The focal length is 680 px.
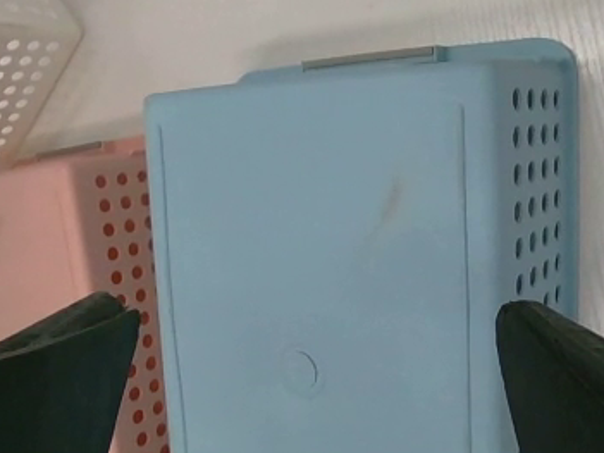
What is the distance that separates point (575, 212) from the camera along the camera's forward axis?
31.0 cm

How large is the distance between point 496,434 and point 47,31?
0.39 meters

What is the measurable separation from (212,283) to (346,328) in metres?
0.08

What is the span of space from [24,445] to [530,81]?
0.773ft

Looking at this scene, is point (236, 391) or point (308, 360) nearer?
point (308, 360)

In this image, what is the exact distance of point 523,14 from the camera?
0.31 metres

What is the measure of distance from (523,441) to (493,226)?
134 mm

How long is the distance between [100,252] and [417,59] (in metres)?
0.22

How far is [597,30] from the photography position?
296mm

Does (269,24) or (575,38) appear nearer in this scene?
(575,38)

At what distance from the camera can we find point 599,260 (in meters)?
0.31

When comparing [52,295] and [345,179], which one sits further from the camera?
[52,295]

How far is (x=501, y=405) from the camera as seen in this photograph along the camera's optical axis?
0.26m

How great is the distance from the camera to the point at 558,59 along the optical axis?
30.0cm

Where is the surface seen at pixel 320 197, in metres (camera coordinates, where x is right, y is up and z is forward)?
(0.008, 0.013, 0.293)

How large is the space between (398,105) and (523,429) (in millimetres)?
162

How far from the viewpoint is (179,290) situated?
1.159 feet

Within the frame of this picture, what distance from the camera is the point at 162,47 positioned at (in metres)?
0.45

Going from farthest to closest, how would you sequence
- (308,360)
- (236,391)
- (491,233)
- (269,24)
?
(269,24) > (236,391) > (308,360) > (491,233)

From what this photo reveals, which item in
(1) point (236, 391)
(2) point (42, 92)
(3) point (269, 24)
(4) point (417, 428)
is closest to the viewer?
(4) point (417, 428)

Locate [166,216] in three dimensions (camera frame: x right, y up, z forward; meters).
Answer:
(-0.070, 0.005, 0.352)

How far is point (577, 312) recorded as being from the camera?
1.041 feet

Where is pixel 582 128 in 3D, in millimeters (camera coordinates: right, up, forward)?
(129, 45, 306)
